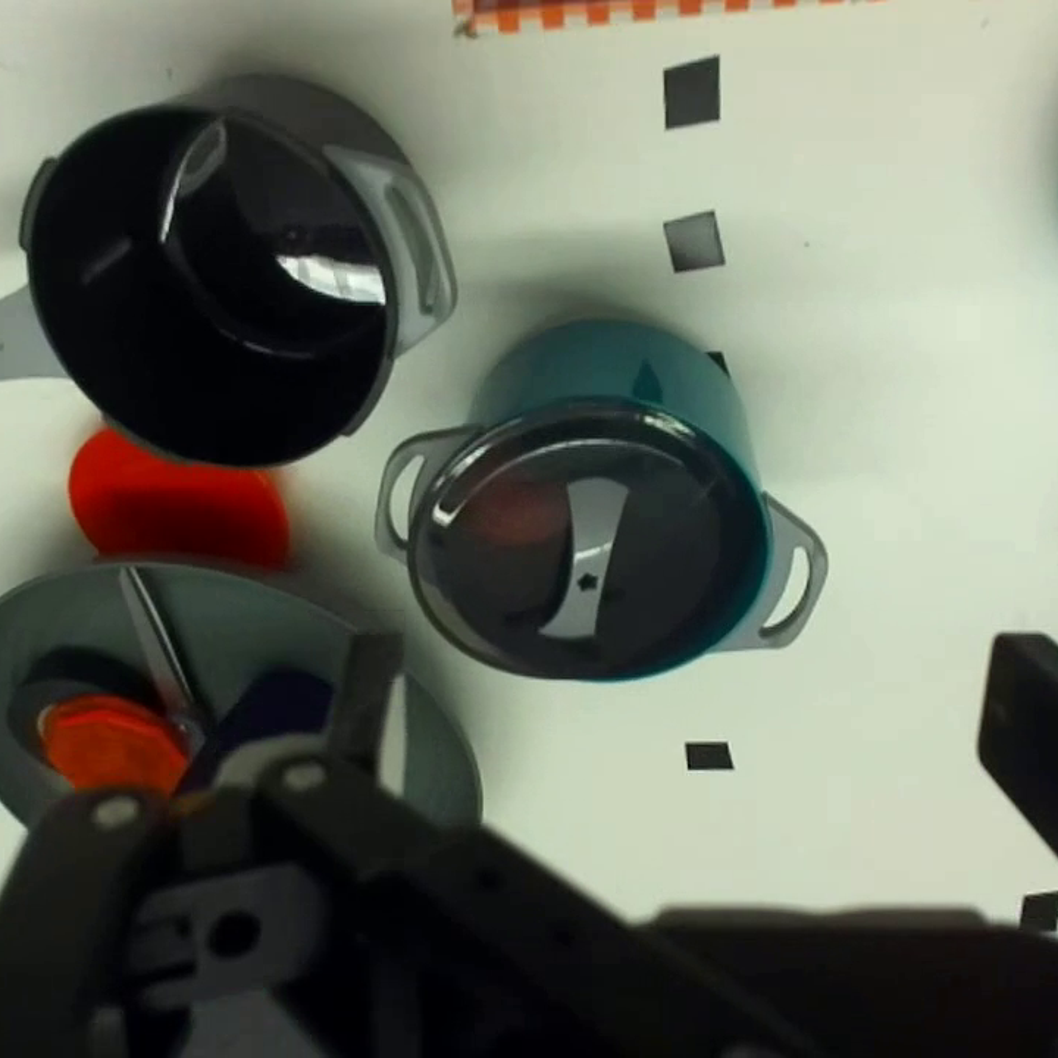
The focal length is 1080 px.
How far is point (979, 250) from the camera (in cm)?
36.7
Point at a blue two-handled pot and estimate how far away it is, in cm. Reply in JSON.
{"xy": [614, 369], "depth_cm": 34.2}
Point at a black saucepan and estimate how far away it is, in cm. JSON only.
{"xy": [218, 287], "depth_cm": 39.5}
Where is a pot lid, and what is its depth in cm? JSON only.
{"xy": [512, 565], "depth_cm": 35.5}
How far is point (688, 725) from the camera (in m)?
0.506
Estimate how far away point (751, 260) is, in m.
0.379
